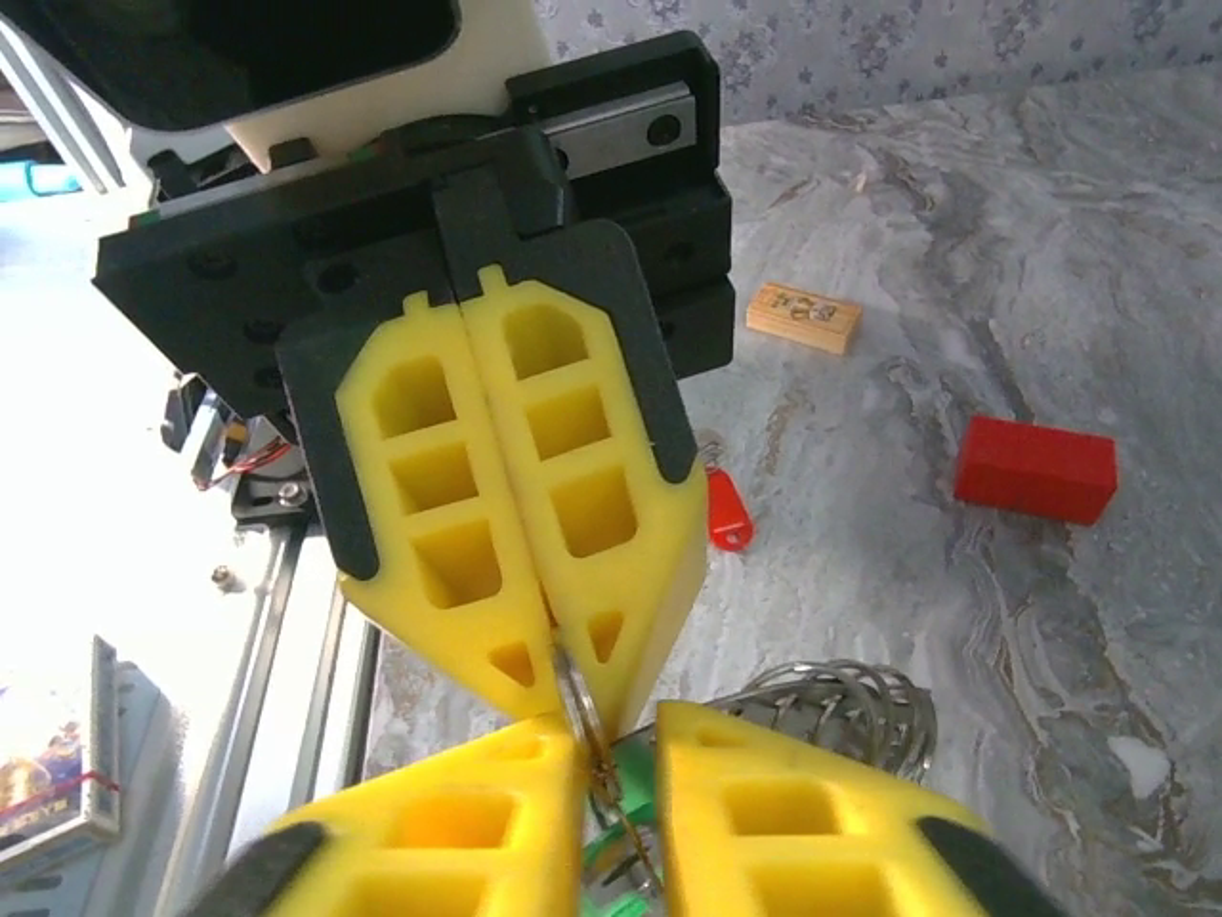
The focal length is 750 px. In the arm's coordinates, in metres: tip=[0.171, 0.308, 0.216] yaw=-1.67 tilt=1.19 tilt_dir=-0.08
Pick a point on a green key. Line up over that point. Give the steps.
Green key: pixel (636, 772)
Where the gripper would land: (622, 741)
Error right in the picture ≈ 0.002 m
Error up in the picture ≈ -0.001 m
Picture right, in the arm's axes = (cos(yaw), sin(yaw)) = (cos(-1.67), sin(-1.67)) = (-0.099, -0.995)
Picture up, in the arm's axes = (-sin(yaw), cos(yaw)) = (0.995, -0.099)
Move = error right × picture right + error up × picture up = 0.002 × (-0.099, -0.995) + (-0.001) × (0.995, -0.099) = (-0.001, -0.002) m
Target = tip + move = (0.171, 0.308) + (-0.001, -0.002) = (0.170, 0.306) m
Distance to move = √((-0.001)² + (-0.002)²) = 0.002 m
Already lined up (within 0.02 m)? 0.002 < 0.02, so yes
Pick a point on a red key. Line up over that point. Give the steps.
Red key: pixel (726, 509)
Where the gripper would land: (622, 741)
Error right in the picture ≈ 0.040 m
Error up in the picture ≈ 0.184 m
Picture right, in the arm's axes = (cos(yaw), sin(yaw)) = (cos(-1.67), sin(-1.67)) = (-0.099, -0.995)
Picture up, in the arm's axes = (-sin(yaw), cos(yaw)) = (0.995, -0.099)
Move = error right × picture right + error up × picture up = 0.040 × (-0.099, -0.995) + 0.184 × (0.995, -0.099) = (0.179, -0.058) m
Target = tip + move = (0.171, 0.308) + (0.179, -0.058) = (0.350, 0.250) m
Distance to move = √(0.179² + (-0.058)²) = 0.188 m
Already lined up (within 0.02 m)? 0.188 ≥ 0.02, so no
